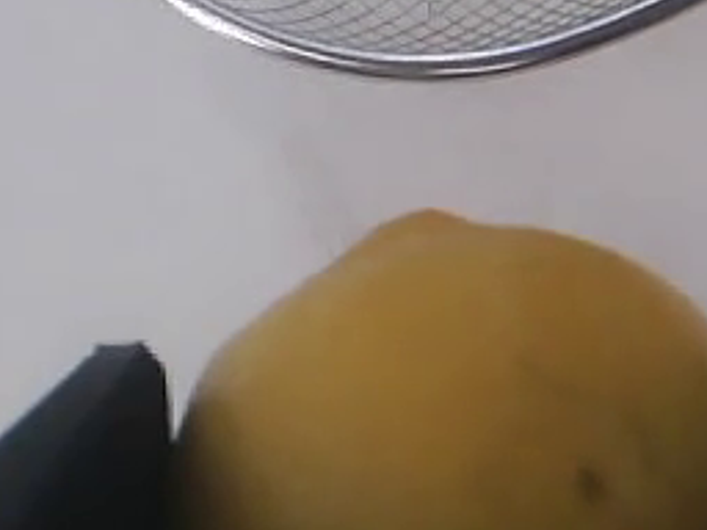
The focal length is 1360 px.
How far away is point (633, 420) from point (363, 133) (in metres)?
0.270

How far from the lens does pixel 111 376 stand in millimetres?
111

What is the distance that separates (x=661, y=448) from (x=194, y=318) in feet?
0.856

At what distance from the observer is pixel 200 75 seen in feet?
1.221

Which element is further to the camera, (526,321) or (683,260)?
(683,260)

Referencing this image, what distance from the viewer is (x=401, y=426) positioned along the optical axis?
4.01 inches

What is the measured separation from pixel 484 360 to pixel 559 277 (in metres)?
0.011

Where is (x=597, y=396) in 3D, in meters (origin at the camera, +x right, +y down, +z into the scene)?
(0.018, 0.010, 0.103)

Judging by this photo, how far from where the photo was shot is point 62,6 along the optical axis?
14.83 inches

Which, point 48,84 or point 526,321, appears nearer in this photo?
point 526,321

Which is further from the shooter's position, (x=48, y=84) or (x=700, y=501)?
(x=48, y=84)

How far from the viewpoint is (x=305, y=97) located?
37.1cm

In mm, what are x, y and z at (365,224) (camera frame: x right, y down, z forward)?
(3, -11, 362)

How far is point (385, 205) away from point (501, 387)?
0.262 metres

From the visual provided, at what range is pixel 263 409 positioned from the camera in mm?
109

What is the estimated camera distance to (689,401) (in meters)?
0.107

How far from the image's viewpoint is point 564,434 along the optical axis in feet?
0.330

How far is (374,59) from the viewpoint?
0.306 m

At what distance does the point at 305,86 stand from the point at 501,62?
8.0 centimetres

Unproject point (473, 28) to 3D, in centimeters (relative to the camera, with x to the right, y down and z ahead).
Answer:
(3.2, -6.4, 36.5)

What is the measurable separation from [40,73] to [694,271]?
0.601 ft
